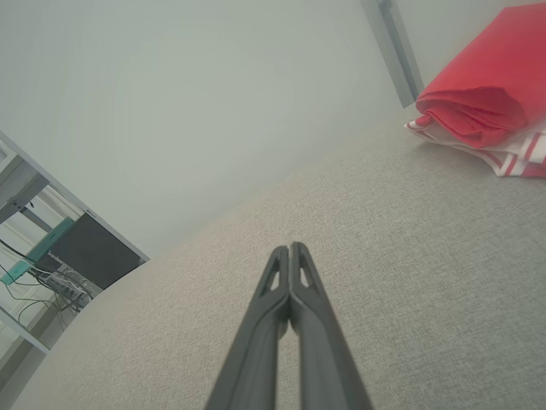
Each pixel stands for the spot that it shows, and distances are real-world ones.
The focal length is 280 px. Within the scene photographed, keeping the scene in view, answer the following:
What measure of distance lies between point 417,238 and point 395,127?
238mm

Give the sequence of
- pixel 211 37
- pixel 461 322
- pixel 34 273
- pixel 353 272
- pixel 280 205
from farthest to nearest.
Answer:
pixel 34 273 > pixel 211 37 > pixel 280 205 > pixel 353 272 > pixel 461 322

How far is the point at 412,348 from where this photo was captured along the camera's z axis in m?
0.165

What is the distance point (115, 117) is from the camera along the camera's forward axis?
30.72 inches

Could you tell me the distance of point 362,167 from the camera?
36.1 centimetres

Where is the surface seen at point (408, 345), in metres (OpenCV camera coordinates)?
(0.087, 0.090, 0.168)

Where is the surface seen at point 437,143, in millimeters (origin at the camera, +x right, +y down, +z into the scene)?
(180, -68, 303)

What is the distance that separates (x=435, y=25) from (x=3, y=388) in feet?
9.114

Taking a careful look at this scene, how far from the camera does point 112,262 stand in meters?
1.770

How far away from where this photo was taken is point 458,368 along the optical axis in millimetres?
146

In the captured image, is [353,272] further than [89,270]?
No

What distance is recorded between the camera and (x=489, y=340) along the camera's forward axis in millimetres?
146

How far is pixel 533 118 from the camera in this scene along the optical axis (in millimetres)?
190

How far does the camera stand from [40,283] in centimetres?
136.0

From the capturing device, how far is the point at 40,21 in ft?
2.210

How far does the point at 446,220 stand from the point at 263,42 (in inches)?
24.63

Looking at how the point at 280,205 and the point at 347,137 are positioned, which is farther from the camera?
the point at 347,137

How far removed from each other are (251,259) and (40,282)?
1.539 metres

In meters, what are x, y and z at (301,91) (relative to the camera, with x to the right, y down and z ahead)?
(0.072, -0.285, 0.730)

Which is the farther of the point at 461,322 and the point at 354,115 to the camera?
the point at 354,115

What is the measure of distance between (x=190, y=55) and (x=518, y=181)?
0.712 metres

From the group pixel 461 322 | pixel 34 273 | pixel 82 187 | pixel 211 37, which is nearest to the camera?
pixel 461 322

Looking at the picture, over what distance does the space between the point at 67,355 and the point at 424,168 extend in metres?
0.613
